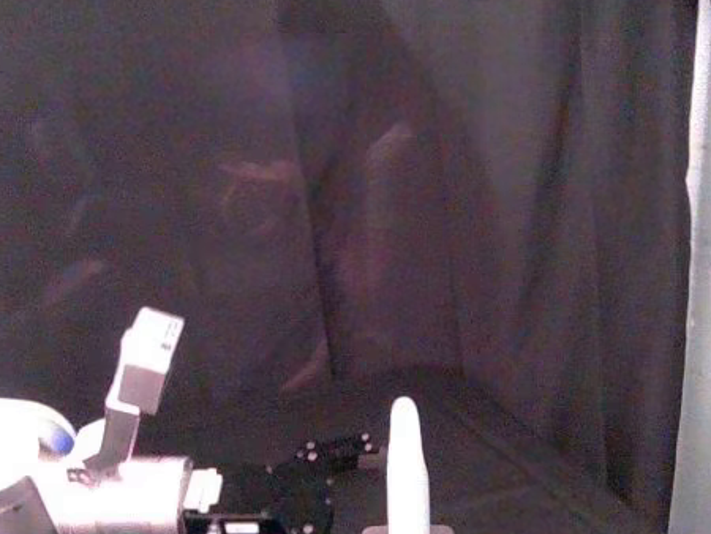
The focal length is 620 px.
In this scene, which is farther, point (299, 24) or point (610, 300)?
point (610, 300)

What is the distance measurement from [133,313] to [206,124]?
0.262 meters

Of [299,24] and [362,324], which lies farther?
[362,324]

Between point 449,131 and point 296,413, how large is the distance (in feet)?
1.364

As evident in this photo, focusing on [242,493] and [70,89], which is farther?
[70,89]

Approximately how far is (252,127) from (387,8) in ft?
0.709

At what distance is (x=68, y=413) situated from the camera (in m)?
0.830

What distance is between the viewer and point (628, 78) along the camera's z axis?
2.565ft

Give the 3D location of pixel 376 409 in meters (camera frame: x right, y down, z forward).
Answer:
(0.027, 0.184, 0.789)

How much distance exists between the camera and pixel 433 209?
0.843 m

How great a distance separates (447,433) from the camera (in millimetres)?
714

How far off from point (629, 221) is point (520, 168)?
159mm

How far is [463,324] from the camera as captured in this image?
88.7 centimetres

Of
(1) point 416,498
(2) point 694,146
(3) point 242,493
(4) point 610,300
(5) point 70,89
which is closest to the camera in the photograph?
(1) point 416,498

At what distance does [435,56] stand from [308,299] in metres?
0.352

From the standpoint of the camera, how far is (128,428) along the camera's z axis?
35.4 cm

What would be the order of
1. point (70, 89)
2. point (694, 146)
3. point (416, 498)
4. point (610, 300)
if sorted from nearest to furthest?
point (416, 498)
point (70, 89)
point (694, 146)
point (610, 300)

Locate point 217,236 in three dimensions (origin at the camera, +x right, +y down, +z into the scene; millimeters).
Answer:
(-178, -39, 809)

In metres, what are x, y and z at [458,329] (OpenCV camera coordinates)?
(0.149, 0.090, 0.891)

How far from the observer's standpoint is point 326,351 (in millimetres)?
880

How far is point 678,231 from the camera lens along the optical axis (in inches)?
31.23

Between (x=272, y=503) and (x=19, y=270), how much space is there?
0.538m

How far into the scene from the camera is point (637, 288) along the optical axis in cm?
82.5
